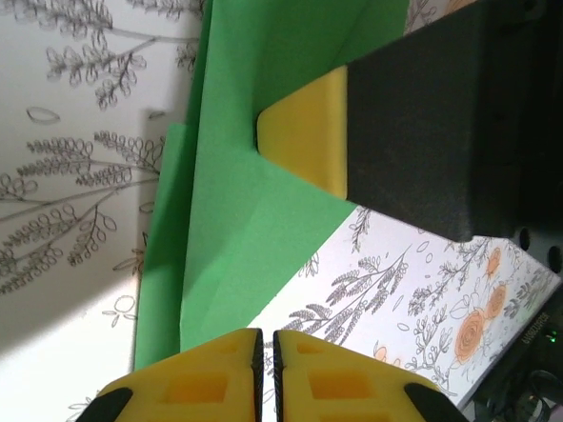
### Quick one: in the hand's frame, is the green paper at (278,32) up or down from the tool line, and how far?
3 inches up

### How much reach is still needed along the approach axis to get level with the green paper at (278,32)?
Roughly 3 inches

